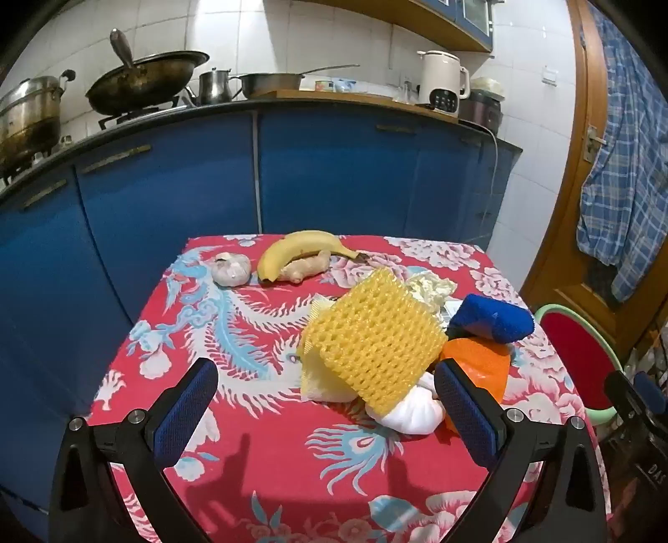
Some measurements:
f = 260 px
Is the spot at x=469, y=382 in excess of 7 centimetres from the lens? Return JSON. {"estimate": true}
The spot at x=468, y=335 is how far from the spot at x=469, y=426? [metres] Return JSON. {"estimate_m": 0.172}
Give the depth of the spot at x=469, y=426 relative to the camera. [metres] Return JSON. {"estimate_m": 0.072}
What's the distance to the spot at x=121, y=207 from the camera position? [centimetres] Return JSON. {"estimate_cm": 36.8}
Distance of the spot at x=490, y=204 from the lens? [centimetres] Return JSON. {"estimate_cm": 102.1}
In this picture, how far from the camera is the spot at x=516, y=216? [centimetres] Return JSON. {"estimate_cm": 105.1}
